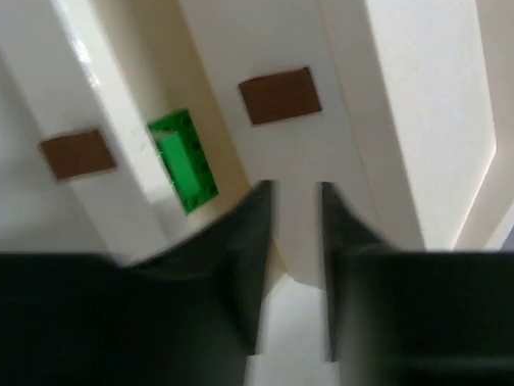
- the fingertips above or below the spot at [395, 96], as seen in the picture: Below
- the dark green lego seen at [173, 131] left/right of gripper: Left
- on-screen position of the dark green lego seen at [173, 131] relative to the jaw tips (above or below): Above
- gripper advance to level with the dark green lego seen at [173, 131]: 3 inches
